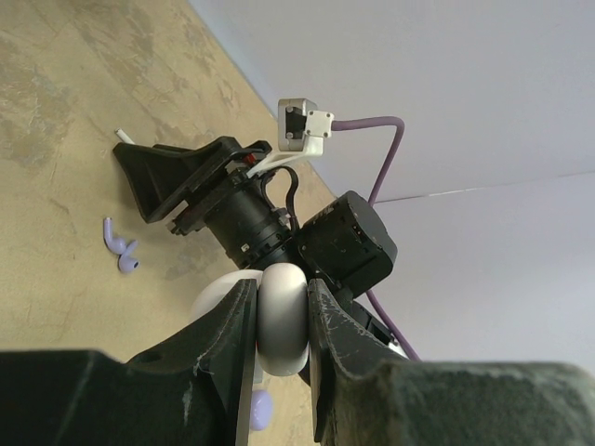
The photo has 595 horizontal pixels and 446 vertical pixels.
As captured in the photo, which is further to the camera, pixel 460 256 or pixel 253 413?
pixel 460 256

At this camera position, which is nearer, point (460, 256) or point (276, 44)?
point (276, 44)

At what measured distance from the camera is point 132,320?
1.063 feet

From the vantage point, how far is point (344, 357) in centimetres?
7.4

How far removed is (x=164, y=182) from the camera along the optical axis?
1.000 ft

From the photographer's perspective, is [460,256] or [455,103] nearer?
[455,103]

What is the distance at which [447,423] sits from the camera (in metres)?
0.030

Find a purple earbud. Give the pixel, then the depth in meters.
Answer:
(119, 250), 0.311 meters

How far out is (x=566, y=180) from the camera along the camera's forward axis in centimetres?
82.4

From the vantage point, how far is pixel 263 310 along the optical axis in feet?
0.431

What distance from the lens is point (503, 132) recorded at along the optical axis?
0.702 m

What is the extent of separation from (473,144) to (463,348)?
433 mm

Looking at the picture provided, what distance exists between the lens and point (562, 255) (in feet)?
2.520

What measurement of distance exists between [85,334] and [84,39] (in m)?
0.250

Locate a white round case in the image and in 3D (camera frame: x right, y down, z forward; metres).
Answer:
(284,321), at (-0.007, 0.034, 0.129)

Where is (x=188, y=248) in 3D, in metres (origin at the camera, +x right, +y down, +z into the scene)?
(-0.127, 0.025, 0.402)

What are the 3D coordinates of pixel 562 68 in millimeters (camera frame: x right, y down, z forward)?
(406, -246, 556)

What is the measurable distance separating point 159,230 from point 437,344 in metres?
0.667

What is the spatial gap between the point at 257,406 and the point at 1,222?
35.0 centimetres
